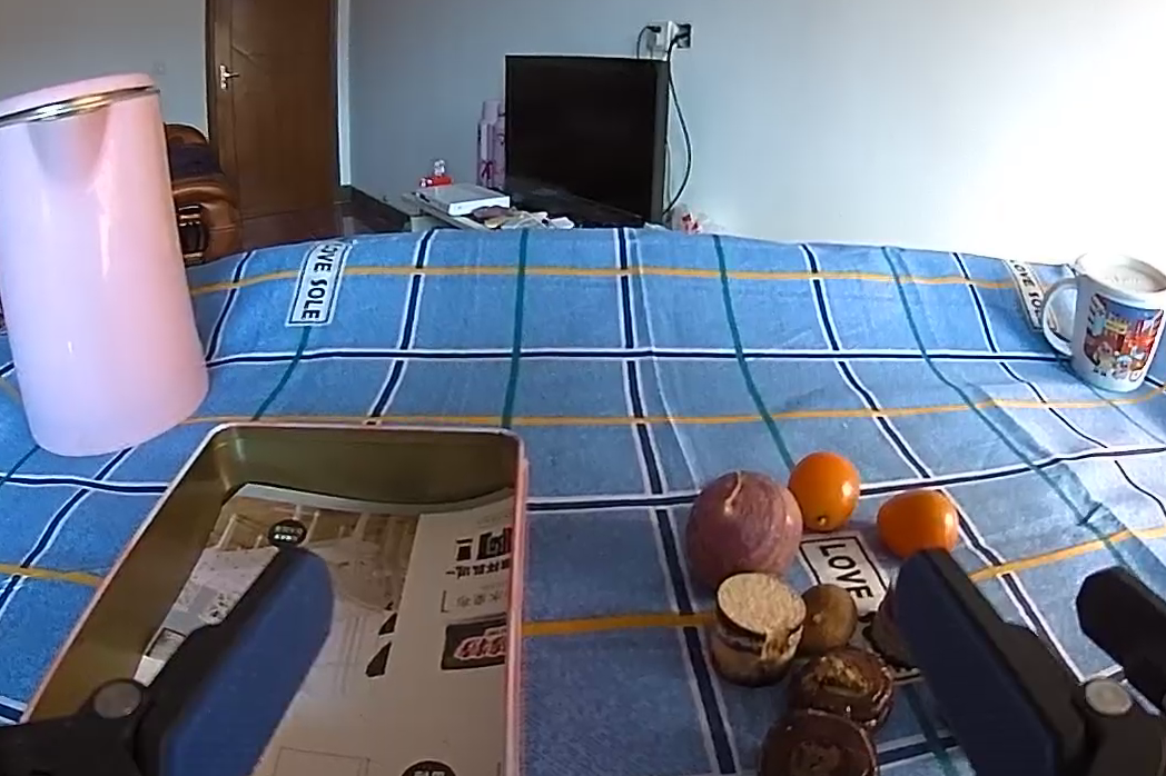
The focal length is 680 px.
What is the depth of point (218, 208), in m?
2.85
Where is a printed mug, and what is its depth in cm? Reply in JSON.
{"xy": [1108, 338], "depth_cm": 44.9}
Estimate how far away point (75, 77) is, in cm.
275.7
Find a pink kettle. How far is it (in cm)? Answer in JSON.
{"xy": [88, 258], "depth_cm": 29.2}
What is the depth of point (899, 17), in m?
1.23
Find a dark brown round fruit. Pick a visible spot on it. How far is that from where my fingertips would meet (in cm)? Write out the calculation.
Where the fingertips would meet: pixel (609, 536), depth: about 13.1 cm
Dark brown round fruit: pixel (743, 524), depth: about 25.0 cm
Forward = object depth - fingertip depth = 25.0 - 13.1 = 11.9 cm
Right of the fingertips: about 5.1 cm
Down from the fingertips: about 2.8 cm
Distance = sqrt(forward^2 + right^2 + down^2) = sqrt(11.9^2 + 5.1^2 + 2.8^2) = 13.2 cm
